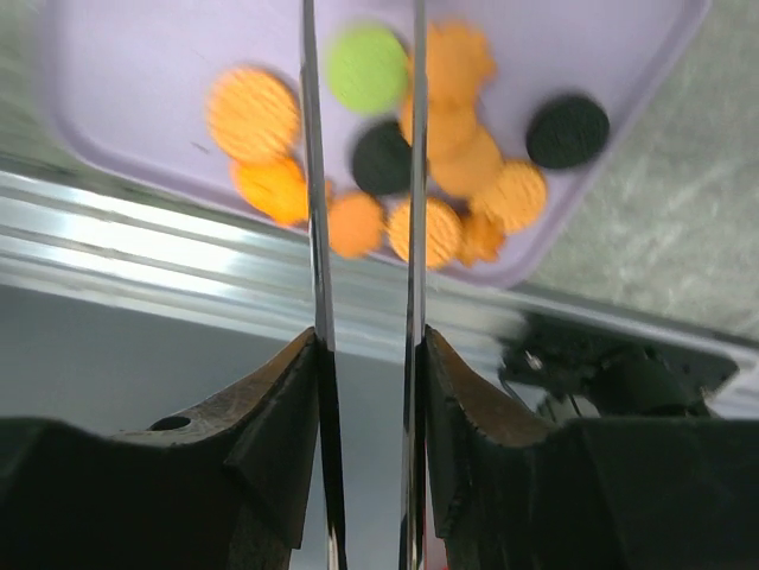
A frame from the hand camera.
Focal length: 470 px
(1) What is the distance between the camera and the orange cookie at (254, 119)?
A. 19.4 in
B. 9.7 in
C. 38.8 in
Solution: B. 9.7 in
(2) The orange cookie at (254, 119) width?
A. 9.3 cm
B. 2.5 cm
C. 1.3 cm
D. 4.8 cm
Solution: D. 4.8 cm
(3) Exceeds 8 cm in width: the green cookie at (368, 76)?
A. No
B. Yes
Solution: A. No
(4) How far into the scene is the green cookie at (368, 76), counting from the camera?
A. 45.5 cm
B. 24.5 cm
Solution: B. 24.5 cm
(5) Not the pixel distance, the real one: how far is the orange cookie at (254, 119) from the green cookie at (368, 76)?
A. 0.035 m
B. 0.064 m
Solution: B. 0.064 m
